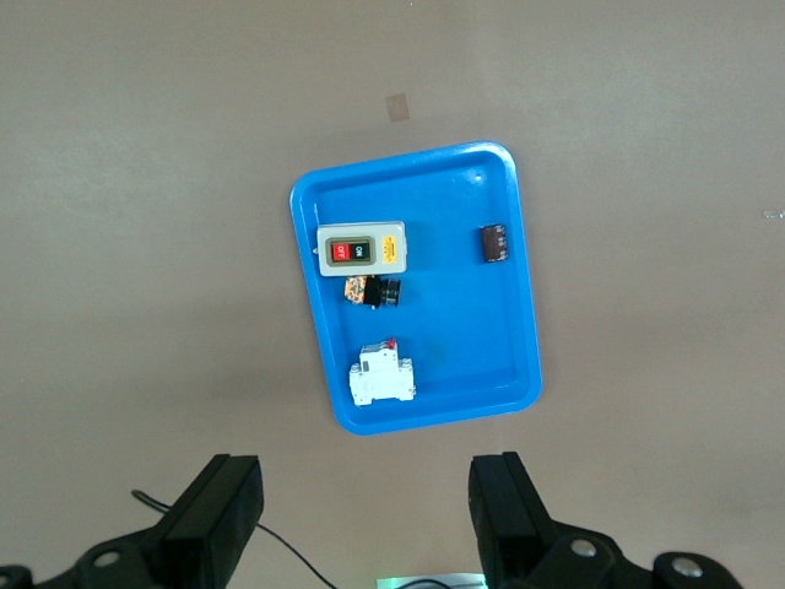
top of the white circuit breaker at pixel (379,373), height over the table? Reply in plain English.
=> Its top is 3.7 cm up.
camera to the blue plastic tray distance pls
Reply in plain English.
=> I'd estimate 60.5 cm.
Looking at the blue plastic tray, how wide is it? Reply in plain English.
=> Maybe 26.1 cm.
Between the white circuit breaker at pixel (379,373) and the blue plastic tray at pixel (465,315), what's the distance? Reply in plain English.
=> ~13.1 cm
